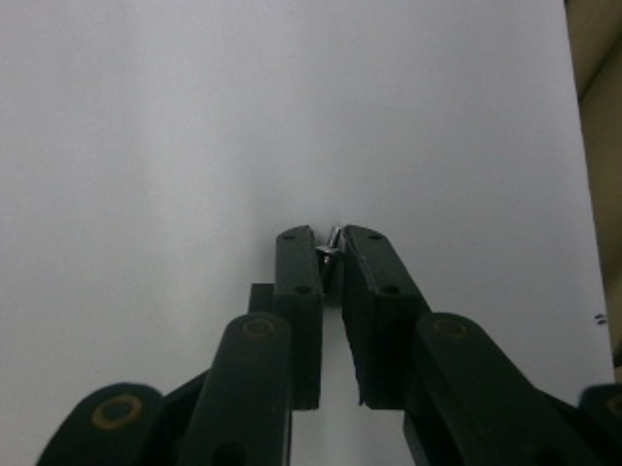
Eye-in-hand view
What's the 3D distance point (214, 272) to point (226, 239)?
Approx. 9 mm
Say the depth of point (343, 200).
Approx. 114 mm
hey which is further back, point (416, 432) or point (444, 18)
Point (444, 18)
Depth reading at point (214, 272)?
Approx. 112 mm
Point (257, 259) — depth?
Approx. 113 mm
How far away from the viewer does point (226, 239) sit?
Approx. 112 mm
